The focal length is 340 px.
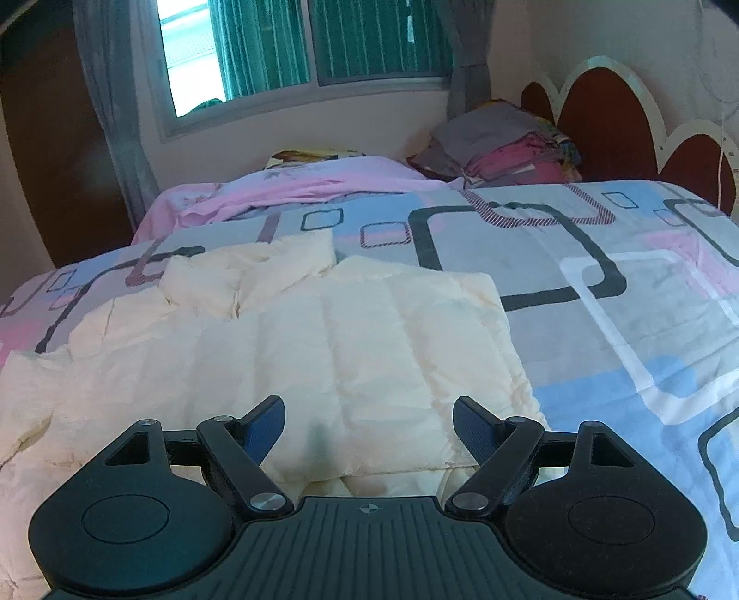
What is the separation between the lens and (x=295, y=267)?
332 mm

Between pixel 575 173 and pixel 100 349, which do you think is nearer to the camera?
pixel 100 349

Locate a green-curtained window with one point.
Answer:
(304, 41)

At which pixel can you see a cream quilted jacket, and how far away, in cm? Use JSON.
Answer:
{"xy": [323, 341], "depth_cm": 27.1}

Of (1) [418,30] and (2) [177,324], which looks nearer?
(2) [177,324]

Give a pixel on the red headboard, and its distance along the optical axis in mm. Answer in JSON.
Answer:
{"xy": [600, 120], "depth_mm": 968}

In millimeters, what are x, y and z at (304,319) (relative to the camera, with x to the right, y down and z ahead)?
(-56, -3, 292)

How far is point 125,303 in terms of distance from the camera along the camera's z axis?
13.29 inches

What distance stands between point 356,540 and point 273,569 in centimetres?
1.4

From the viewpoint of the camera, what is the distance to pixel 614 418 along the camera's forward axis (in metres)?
0.206

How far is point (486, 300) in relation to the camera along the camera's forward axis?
0.273 meters

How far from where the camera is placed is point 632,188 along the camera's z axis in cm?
53.3

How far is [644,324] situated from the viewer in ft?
0.882

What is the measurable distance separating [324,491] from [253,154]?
175.6 cm

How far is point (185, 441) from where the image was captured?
0.081 metres

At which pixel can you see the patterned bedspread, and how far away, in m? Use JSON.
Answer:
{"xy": [600, 286], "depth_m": 0.318}

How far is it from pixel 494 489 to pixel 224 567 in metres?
0.052

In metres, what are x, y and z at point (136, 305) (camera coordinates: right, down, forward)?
(-0.270, -0.021, 0.334)

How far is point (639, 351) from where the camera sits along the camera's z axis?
246 mm

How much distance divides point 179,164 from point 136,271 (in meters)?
1.412

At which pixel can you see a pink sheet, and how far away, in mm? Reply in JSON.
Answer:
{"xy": [300, 189], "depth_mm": 650}

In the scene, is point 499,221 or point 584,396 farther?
point 499,221
